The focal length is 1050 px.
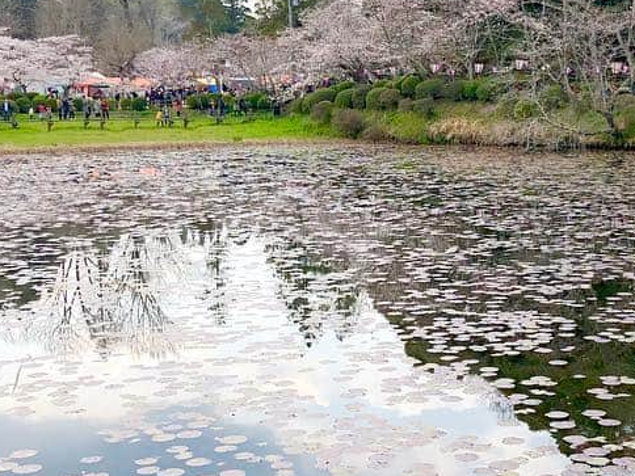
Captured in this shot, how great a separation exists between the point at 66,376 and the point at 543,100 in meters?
27.8

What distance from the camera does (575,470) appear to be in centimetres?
659

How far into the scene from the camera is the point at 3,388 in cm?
906

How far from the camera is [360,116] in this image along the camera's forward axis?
41.2 m

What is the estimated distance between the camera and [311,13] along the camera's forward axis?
172 feet

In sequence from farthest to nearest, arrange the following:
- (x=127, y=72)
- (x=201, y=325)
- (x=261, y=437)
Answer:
(x=127, y=72)
(x=201, y=325)
(x=261, y=437)

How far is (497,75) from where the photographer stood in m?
37.6

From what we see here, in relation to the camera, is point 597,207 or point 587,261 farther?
point 597,207

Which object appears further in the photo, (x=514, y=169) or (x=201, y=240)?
(x=514, y=169)

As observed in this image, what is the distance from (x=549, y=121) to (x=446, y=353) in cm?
2539

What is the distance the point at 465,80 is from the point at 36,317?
29.3 metres

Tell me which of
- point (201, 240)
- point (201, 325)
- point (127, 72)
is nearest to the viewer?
point (201, 325)

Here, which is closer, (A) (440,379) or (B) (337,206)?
(A) (440,379)

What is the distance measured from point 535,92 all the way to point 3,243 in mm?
22120

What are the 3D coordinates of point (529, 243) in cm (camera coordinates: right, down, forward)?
(313, 8, 1530)

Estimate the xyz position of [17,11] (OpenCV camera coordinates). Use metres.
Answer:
(-17.68, -13.58, 65.10)

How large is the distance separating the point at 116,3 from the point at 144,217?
54.3 metres

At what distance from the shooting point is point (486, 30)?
38184 millimetres

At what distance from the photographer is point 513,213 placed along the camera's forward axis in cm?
1855

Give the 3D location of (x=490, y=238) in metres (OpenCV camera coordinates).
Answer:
(2.64, 0.00, 15.90)

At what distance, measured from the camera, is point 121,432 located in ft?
25.4

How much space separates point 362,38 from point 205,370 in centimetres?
3502

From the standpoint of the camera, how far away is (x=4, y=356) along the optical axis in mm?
10187
